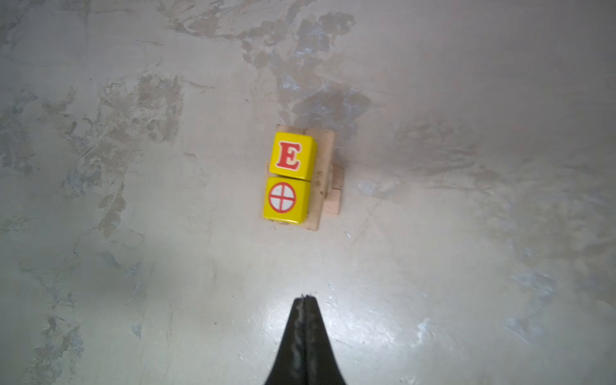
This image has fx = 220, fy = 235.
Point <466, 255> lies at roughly 19.6 cm from the camera.
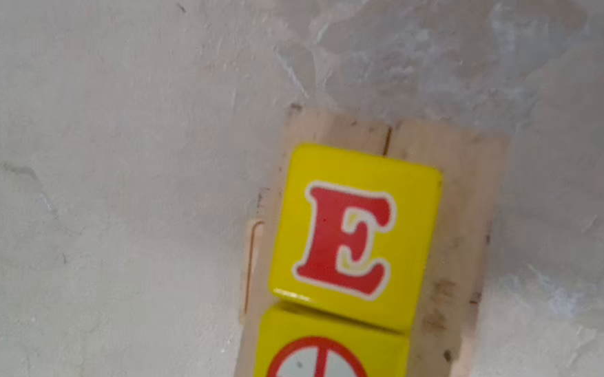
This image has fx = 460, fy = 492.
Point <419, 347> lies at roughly 10.1 cm from the camera.
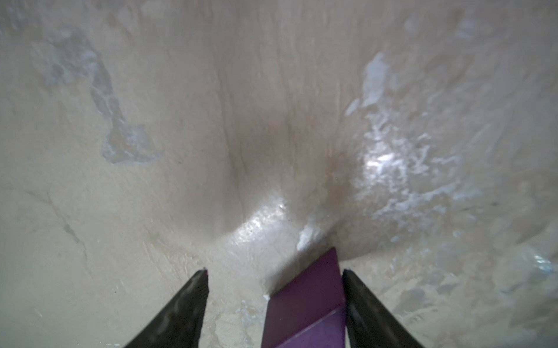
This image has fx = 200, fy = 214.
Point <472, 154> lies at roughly 8.0 cm from the camera.
